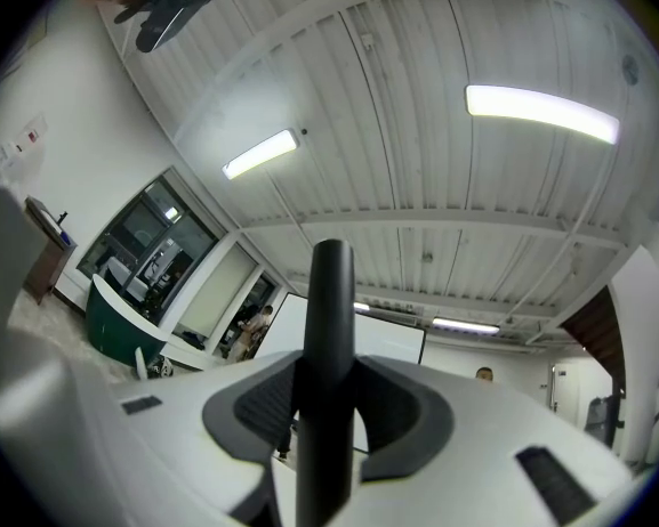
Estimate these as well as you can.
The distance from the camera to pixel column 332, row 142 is 1.50 metres.
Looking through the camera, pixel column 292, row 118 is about 1.37 metres away.
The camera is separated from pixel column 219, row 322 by 3.15 metres.
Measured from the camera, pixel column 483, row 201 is 1.29 metres away.
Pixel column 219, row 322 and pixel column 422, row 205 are 4.05 metres apart.
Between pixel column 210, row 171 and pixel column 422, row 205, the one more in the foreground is pixel column 422, row 205.
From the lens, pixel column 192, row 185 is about 2.38 metres away.
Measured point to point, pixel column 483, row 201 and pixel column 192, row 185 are 4.10 metres apart.
